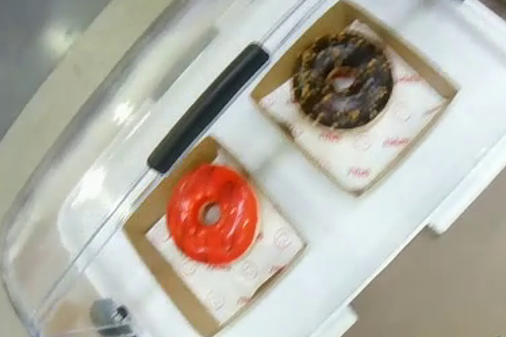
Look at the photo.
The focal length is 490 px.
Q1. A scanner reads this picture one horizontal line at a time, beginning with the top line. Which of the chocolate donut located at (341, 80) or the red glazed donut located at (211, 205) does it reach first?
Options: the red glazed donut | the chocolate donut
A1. the chocolate donut

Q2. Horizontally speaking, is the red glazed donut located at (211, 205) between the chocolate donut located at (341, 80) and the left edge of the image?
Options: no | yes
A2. yes

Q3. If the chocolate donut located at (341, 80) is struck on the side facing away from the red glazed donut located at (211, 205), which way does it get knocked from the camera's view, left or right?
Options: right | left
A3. left

